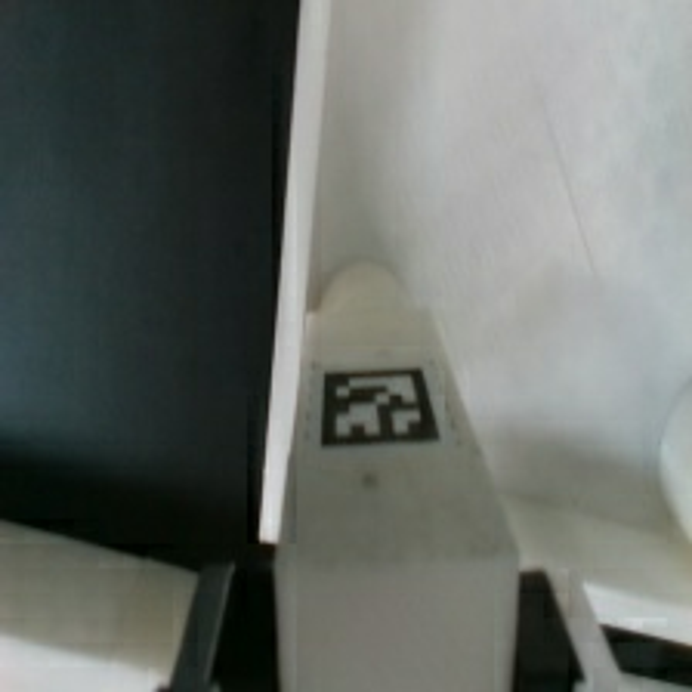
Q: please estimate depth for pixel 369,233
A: 14.5 cm.
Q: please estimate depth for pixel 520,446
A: 15.8 cm.
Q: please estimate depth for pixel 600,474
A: 16.1 cm.
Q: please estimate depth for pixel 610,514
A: 16.3 cm.
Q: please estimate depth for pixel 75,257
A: 14.4 cm.
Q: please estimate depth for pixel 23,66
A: 13.5 cm.
